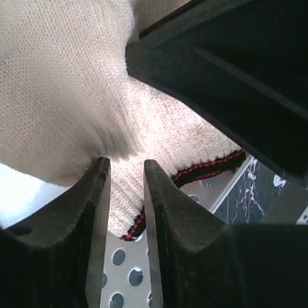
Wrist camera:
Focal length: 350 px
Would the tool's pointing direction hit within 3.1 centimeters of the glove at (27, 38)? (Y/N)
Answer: N
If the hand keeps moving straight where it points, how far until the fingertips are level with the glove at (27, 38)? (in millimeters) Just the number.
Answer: 13
